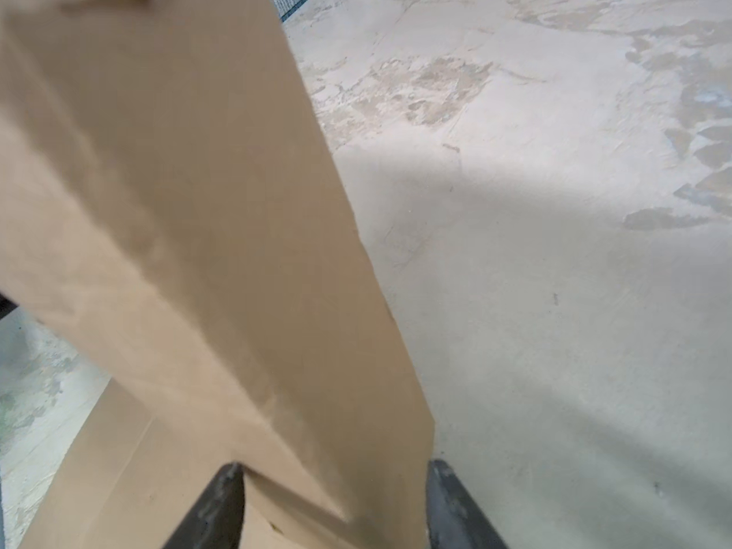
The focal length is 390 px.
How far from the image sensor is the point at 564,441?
0.551 feet

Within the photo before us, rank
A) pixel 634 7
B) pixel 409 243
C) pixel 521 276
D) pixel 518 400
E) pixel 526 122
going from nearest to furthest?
pixel 518 400, pixel 521 276, pixel 409 243, pixel 526 122, pixel 634 7

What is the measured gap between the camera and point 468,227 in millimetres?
246

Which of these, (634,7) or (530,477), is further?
(634,7)

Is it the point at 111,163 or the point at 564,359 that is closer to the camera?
the point at 111,163

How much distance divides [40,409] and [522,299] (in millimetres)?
371

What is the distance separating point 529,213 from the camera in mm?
236

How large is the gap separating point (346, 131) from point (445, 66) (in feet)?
0.343

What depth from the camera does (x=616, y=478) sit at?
156 mm

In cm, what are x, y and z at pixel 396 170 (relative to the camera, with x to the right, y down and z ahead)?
(2.2, -7.5, 30.0)

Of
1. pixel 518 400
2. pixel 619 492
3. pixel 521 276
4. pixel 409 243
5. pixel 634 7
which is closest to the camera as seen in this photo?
pixel 619 492

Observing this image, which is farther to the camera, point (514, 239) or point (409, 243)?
point (409, 243)

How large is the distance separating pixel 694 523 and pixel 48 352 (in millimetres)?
453

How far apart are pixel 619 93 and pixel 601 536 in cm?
23.9

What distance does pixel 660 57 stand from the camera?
0.267 m

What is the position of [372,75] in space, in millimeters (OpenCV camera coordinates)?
(5, -192, 399)

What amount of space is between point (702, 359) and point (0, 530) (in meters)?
0.410

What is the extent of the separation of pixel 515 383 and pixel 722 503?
2.82 inches

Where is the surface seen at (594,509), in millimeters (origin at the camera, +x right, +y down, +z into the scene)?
(83, 81, 153)

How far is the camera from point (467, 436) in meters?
0.181

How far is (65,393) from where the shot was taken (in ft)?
0.981

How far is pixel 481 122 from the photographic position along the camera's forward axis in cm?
29.5

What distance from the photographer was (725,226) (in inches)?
7.62
